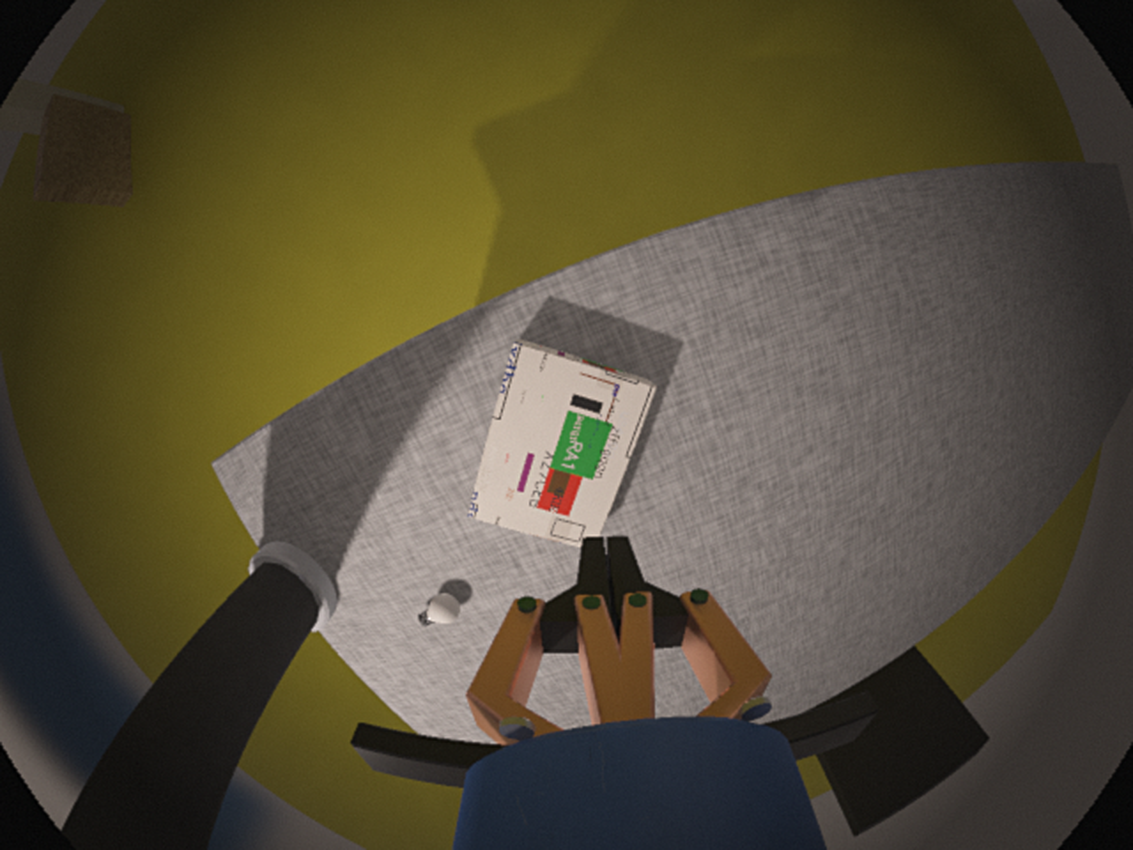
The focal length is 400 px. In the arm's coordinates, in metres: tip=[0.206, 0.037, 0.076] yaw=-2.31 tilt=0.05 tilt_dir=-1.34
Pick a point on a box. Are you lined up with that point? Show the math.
Box: pixel (558, 443)
Where the gripper would land: (585, 439)
Gap right in the image: about -0.016 m
Gap up in the image: about -0.002 m
Image right, in the arm's axes = (cos(yaw), sin(yaw)) = (cos(-2.31), sin(-2.31)) = (-0.674, -0.739)
Image up, in the arm's axes = (-sin(yaw), cos(yaw)) = (0.739, -0.674)
Move = gap right * image right + gap up * image up = -0.016 * (-0.674, -0.739) + (-0.002) * (0.739, -0.674) = (0.009, 0.013) m
Target = tip + move = (0.206, 0.037) + (0.009, 0.013) = (0.215, 0.050) m
Distance to move = sqrt(0.009^2 + 0.013^2) = 0.016 m
Lined up (within 0.02 m)? 0.016 < 0.02, so yes
